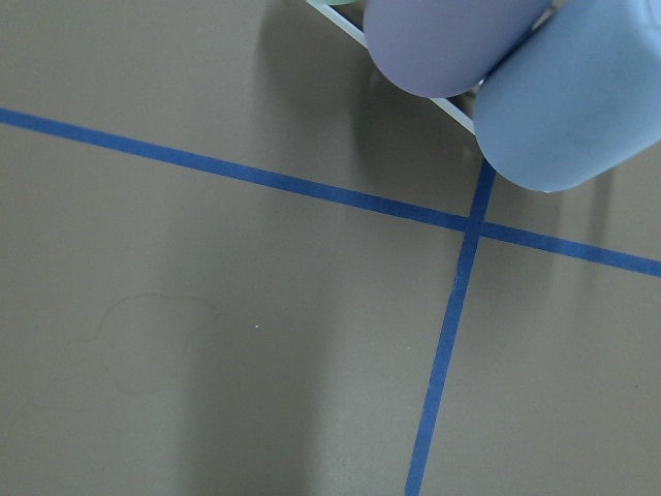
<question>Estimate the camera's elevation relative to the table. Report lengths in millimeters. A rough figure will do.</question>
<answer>319 millimeters</answer>
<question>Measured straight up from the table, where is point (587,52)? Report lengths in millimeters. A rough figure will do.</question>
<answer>141 millimeters</answer>
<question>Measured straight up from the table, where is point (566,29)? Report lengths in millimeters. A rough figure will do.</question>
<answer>134 millimeters</answer>
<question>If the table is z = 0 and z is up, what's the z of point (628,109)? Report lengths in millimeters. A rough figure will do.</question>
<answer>138 millimeters</answer>
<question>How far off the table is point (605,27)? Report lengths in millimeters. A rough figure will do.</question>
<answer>149 millimeters</answer>
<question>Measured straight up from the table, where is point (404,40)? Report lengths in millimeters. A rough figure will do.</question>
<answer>94 millimeters</answer>
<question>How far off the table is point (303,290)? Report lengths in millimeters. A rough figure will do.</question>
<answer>0 millimeters</answer>
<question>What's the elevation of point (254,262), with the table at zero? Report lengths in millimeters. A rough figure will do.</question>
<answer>0 millimeters</answer>
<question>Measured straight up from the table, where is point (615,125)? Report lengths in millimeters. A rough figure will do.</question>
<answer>131 millimeters</answer>
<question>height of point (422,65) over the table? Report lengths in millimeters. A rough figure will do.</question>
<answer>86 millimeters</answer>
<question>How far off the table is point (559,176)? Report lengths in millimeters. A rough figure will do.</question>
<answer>88 millimeters</answer>
